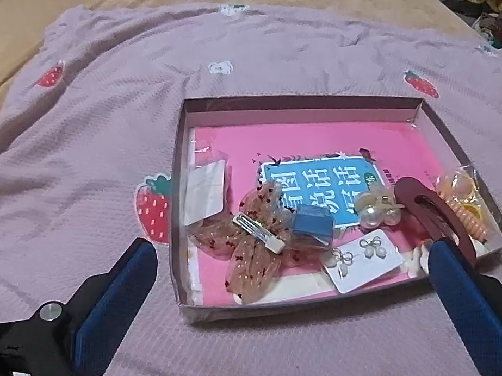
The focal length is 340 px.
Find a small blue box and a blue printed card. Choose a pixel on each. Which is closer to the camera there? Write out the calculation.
Small blue box: pixel (313, 220), depth ≈ 24.9 cm
Blue printed card: pixel (332, 183), depth ≈ 33.4 cm
Comparison: 24.9 < 33.4
Closer to the camera: small blue box
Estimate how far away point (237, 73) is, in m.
0.446
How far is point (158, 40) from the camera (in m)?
0.486
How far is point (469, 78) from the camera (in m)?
0.556
